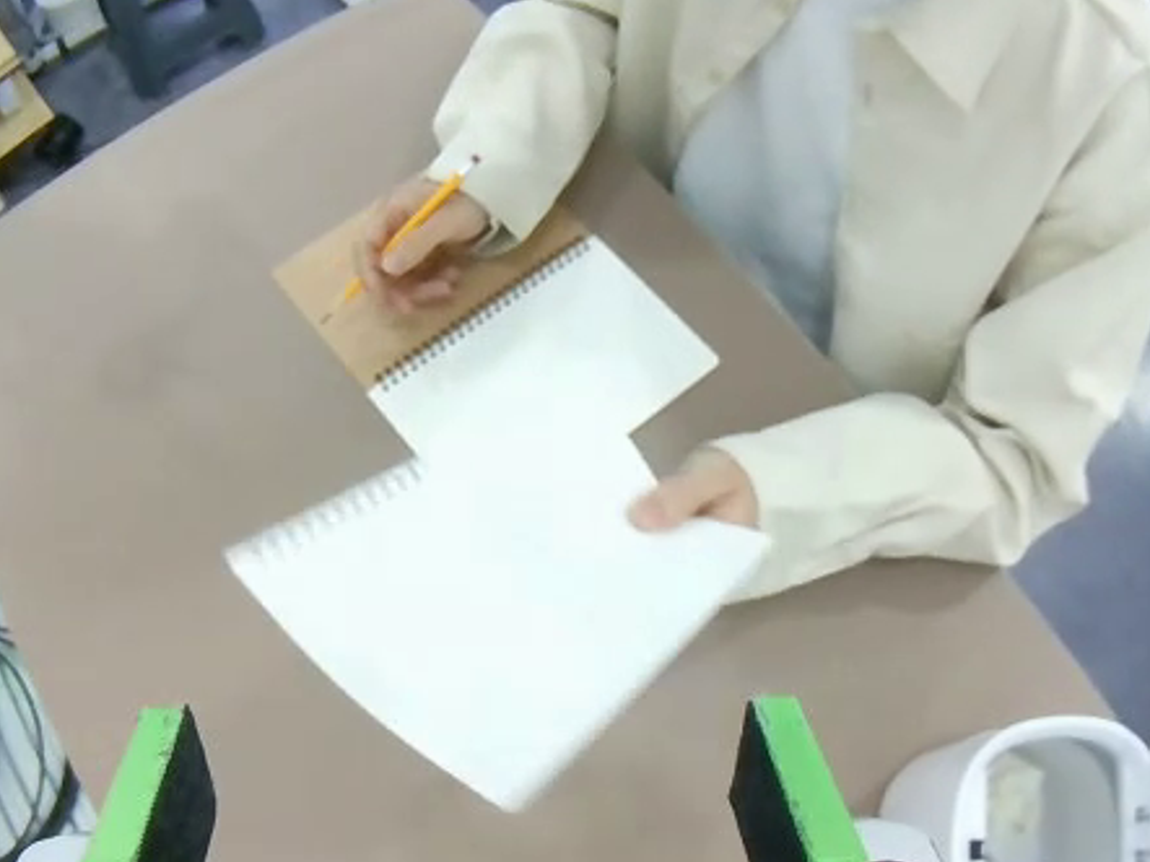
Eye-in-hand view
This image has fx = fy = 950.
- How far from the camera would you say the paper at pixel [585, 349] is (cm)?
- 66.1 cm.
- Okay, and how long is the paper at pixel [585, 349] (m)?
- 0.188 m.
